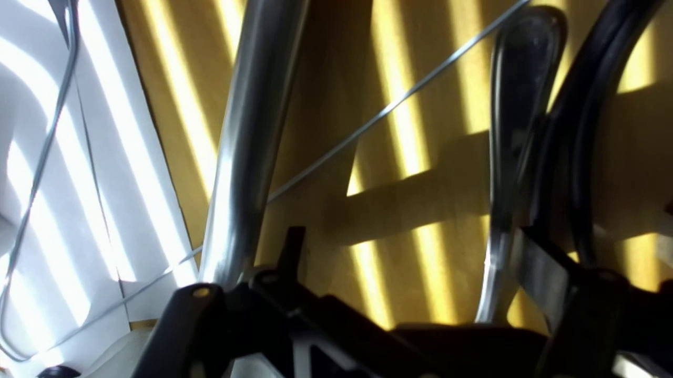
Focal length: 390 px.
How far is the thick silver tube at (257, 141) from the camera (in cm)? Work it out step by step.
True size ≈ 2.0 cm
Edge pixels: (221, 134), (278, 146)
Apparent size = sqrt((278 - 221)^2 + (146 - 134)^2) = 58 px
Distance = focal length * true size / apparent size = 390 * 2.0 / 58 = 13.4 cm
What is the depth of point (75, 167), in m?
0.171
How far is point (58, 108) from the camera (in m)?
0.163
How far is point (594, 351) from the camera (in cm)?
7.7
